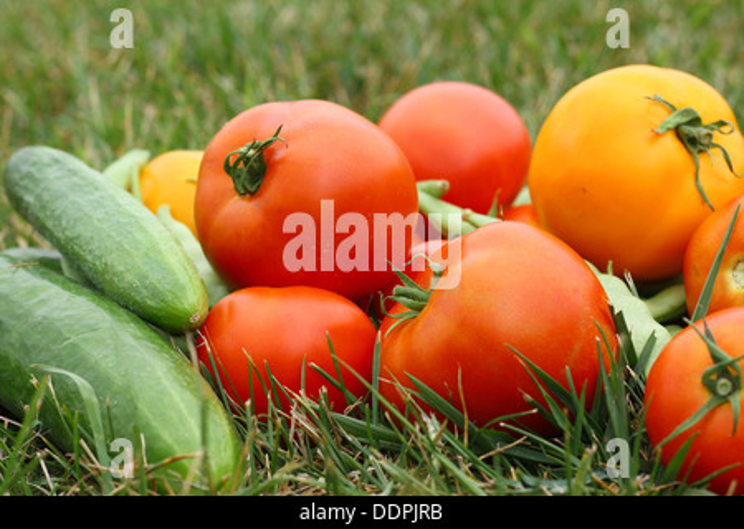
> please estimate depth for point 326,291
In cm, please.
Somewhere near 51.5 centimeters.
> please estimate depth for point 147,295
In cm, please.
Somewhere near 50.0 centimeters.
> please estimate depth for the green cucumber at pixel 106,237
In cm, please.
Somewhere near 51.6 centimeters.
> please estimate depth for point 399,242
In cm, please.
Somewhere near 52.6 centimeters.
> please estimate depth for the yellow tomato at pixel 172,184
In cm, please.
Somewhere near 62.5 centimeters.
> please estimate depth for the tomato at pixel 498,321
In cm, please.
Somewhere near 46.0 centimeters.
